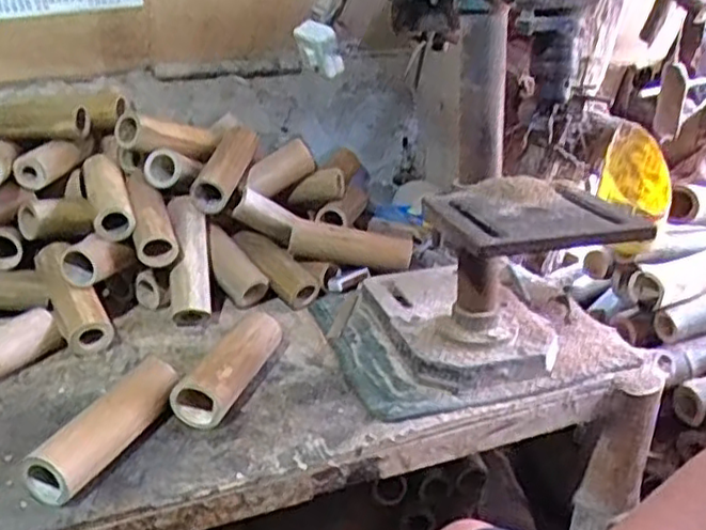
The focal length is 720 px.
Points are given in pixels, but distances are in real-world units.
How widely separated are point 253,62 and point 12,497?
2.633 ft

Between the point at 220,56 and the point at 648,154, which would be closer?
the point at 648,154

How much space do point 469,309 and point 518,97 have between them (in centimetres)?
33.3

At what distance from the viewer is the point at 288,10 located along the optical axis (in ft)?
3.826

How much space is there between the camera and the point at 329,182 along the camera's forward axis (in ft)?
3.738

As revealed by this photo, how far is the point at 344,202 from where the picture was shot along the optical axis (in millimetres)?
1136

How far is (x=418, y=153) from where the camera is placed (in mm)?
1386

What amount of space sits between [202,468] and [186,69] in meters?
0.732

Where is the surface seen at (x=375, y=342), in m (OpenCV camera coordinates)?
(0.029, 0.099, 0.926)

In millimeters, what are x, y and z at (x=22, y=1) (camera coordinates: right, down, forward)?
(-486, -387, 1047)

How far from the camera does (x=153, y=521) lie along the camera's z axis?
0.671 m

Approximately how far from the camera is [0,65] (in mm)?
1115

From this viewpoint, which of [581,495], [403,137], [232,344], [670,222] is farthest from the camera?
[403,137]

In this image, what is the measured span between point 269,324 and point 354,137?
1.811ft

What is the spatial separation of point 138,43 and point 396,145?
1.653 feet

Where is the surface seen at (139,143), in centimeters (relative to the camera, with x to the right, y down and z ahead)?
(-30.3, -17.2, 101.6)

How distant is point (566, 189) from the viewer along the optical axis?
734mm

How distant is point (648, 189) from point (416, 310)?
0.390m

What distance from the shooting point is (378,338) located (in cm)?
92.7

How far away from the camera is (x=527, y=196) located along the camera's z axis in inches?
27.87

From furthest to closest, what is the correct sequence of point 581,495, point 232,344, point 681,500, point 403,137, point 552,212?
point 403,137, point 581,495, point 232,344, point 552,212, point 681,500

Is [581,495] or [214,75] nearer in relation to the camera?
[581,495]

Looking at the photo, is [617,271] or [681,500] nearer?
[681,500]
